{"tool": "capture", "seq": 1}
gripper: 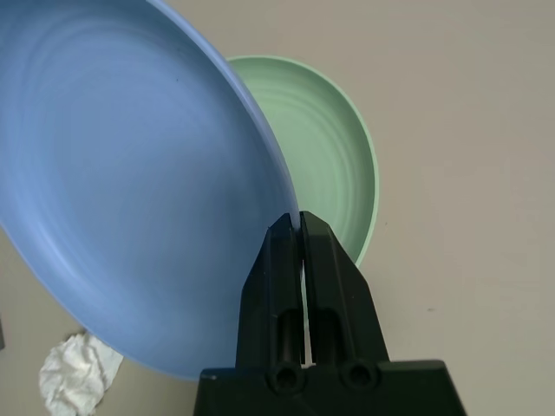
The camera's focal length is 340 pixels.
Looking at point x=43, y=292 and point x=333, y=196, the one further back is point x=43, y=292.
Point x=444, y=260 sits 20.5 cm from the camera.
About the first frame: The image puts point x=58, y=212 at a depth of 18.0 cm.
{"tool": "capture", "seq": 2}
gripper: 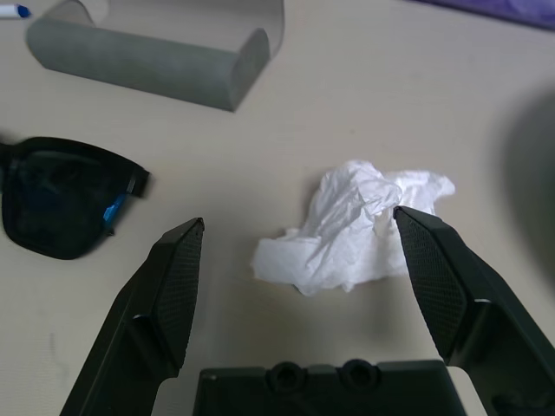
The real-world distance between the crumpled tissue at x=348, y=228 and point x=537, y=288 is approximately 8.8 cm.
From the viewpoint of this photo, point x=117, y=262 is 15.5 cm away.
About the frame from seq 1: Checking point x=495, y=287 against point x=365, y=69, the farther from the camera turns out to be point x=365, y=69.
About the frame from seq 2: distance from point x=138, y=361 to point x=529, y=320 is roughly 8.7 cm
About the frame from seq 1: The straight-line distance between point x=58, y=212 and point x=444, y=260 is 22.2 cm.
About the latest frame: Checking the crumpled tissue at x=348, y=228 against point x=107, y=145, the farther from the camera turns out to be point x=107, y=145.
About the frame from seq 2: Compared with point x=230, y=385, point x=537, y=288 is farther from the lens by 8.4 cm.
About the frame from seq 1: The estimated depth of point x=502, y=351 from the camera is 18.9 cm.
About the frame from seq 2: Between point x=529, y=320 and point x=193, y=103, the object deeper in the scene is point x=193, y=103.
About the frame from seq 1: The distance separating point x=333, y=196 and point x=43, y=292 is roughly 25.3 cm.
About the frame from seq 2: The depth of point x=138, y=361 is 8.1 cm.
